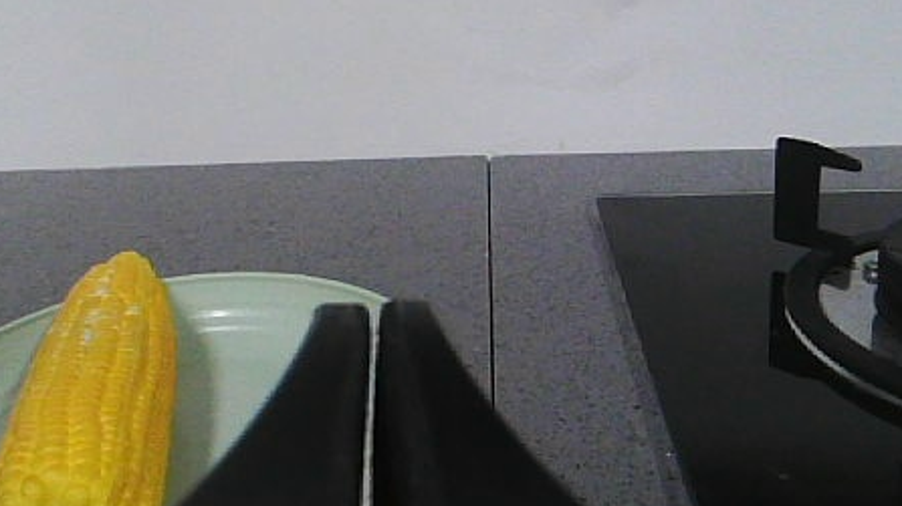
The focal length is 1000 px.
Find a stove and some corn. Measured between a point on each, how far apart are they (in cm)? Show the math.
Stove: pixel (830, 333), depth: about 40.8 cm
Corn: pixel (73, 494), depth: about 26.8 cm
Gap in the image plane: about 26.5 cm
Depth gap = 40.8 - 26.8 = 14.0 cm
Total distance = sqrt(gap in the image plane^2 + depth gap^2) = sqrt(26.5^2 + 14.0^2) = 30.0 cm
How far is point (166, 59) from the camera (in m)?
0.708
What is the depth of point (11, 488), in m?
0.271
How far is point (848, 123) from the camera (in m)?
0.661
